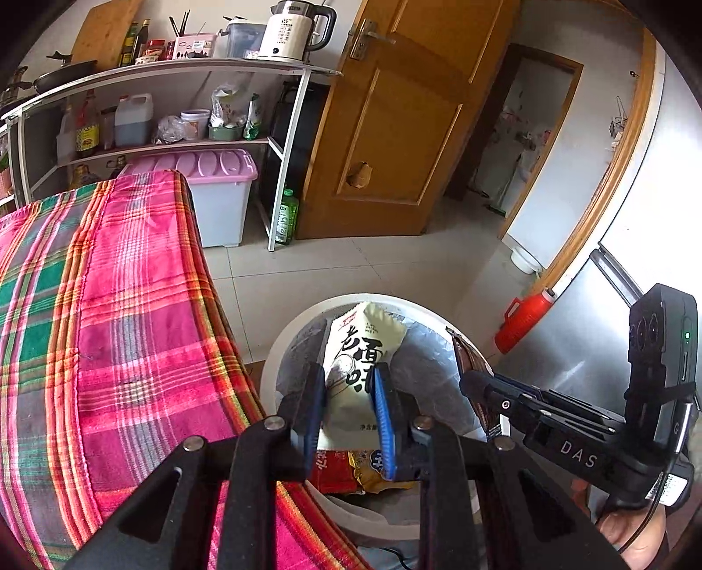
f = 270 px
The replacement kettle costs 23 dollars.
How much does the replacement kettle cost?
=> 23 dollars
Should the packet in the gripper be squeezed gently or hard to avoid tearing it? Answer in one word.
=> Gently
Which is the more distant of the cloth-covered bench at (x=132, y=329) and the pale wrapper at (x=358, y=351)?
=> cloth-covered bench
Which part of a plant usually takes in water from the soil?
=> The roots
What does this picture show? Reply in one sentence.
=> It shows a gripper holding a pale packet above a lined bin in a home with a plaid-covered surface and a shelf of household items.
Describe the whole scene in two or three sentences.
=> A black gripper with blue-edged tips holds a pale packet with dark writing over a round white bin lined with a plastic bag. To the left is a surface covered with a bright plaid cloth, and behind it a metal shelf holds a kettle, bottles and containers. A brown wooden door stands open at the back, and a shiny metallic surface is on the right.
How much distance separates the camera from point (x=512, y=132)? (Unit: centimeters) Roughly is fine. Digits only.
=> 226
